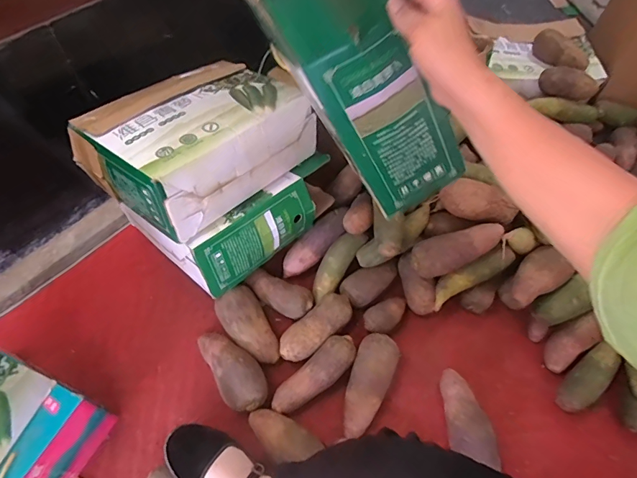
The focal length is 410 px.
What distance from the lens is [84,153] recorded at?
71.8 centimetres

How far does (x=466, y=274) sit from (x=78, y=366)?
2.510ft

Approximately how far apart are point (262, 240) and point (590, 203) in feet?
1.849

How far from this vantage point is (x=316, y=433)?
0.723m

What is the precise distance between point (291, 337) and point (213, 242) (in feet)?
0.766

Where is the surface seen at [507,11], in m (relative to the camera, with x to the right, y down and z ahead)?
(0.708, -0.851, 1.523)

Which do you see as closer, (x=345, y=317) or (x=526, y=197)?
(x=526, y=197)

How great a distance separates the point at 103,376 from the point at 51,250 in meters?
0.331

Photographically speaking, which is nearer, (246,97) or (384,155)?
(384,155)

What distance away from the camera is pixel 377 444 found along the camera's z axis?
367mm

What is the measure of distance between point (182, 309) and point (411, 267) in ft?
1.598

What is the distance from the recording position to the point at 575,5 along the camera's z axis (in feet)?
5.230

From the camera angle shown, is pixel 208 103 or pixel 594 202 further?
pixel 208 103

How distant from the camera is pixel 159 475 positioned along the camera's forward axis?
0.606 meters

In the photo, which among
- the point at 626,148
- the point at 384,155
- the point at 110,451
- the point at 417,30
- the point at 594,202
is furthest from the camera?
the point at 626,148

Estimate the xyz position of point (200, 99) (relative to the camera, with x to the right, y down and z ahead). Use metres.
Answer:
(-0.216, -0.256, 0.747)

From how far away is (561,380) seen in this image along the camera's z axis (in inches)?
29.94

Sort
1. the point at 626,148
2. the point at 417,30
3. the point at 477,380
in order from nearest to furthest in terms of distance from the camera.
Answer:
the point at 417,30 < the point at 477,380 < the point at 626,148

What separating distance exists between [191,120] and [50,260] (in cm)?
49.2

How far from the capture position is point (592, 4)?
152.2cm

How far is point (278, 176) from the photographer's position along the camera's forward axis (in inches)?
31.40

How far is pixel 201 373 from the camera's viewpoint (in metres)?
0.791

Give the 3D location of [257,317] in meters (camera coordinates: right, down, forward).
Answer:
(-0.117, 0.152, 0.782)
